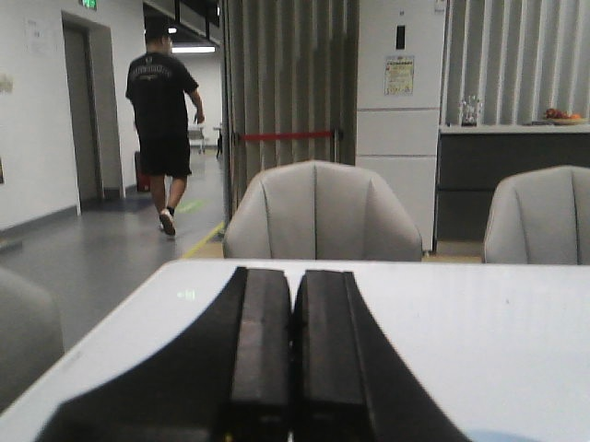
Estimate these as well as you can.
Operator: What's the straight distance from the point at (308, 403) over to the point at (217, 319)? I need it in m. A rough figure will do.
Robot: 0.03 m
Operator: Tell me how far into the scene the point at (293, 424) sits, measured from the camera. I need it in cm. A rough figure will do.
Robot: 7 cm
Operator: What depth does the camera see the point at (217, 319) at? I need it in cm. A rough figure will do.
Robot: 9 cm
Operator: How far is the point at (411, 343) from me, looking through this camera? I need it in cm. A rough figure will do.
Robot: 60 cm
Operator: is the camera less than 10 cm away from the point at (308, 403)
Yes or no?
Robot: yes
